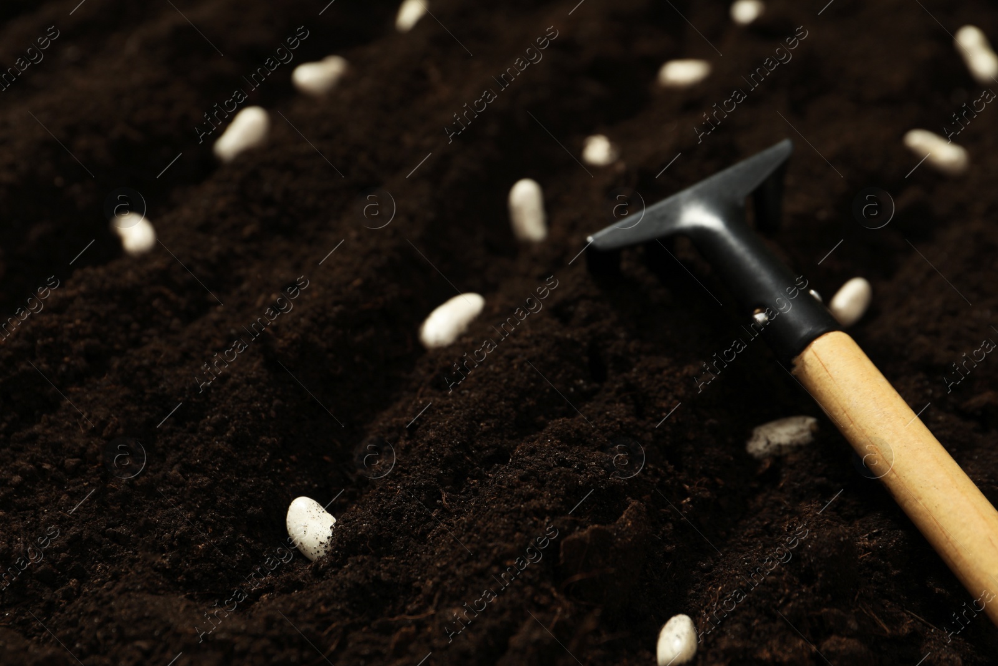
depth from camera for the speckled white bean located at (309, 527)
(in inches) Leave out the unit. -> 8.5
